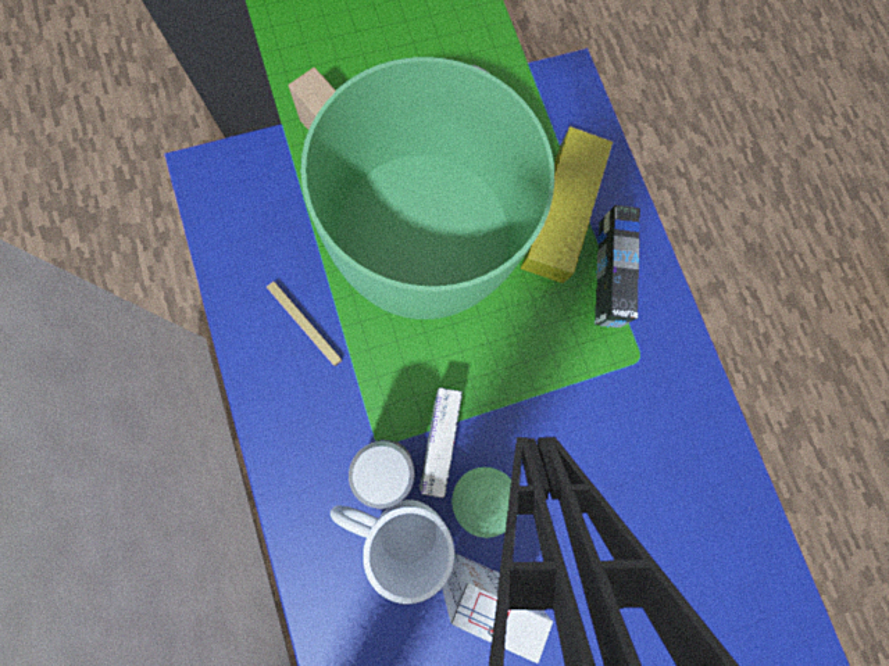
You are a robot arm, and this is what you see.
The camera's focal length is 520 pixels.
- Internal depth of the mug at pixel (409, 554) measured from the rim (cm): 9.8cm
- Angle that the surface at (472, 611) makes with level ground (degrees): 0°
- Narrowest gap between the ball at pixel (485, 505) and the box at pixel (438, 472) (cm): 1.1cm
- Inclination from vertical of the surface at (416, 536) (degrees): 90°
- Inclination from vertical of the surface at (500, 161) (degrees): 5°
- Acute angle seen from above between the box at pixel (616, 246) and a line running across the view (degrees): 85°
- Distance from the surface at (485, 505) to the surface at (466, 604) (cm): 8.9cm
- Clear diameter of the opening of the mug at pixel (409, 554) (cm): 6.8cm
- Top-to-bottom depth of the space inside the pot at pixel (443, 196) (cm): 14.8cm
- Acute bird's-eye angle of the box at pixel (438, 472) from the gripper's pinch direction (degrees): 79°
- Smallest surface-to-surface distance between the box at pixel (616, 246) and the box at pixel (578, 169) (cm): 1.9cm
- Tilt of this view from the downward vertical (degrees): 12°
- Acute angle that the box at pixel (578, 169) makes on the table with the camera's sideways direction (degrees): 71°
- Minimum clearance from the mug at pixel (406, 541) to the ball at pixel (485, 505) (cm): 1.4cm
